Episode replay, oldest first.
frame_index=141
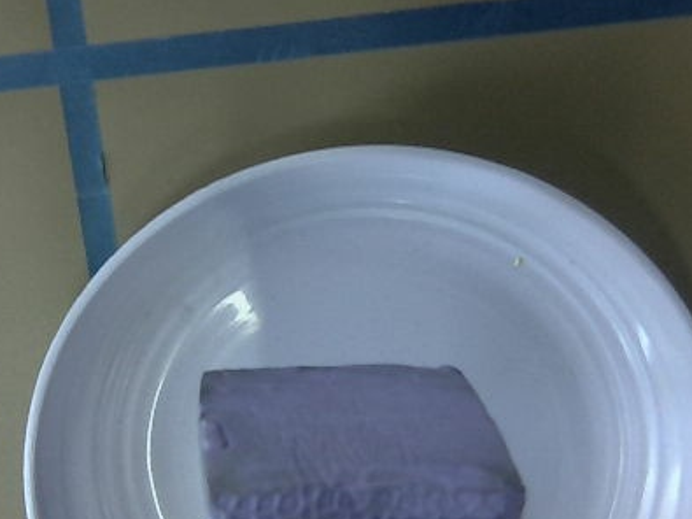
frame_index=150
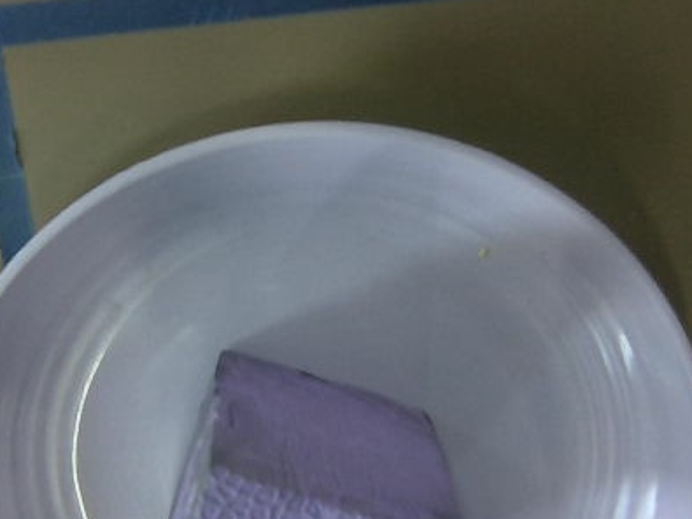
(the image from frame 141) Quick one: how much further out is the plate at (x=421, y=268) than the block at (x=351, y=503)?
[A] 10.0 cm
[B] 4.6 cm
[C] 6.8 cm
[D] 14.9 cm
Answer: A
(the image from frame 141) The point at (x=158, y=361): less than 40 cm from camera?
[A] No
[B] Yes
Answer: B
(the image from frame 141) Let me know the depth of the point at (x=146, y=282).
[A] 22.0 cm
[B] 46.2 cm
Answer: A
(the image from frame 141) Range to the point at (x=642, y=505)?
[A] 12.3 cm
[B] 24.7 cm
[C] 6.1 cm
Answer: B
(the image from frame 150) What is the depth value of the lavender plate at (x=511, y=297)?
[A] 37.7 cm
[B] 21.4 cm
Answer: B
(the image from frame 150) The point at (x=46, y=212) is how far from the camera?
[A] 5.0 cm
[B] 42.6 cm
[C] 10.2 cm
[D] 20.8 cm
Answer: D
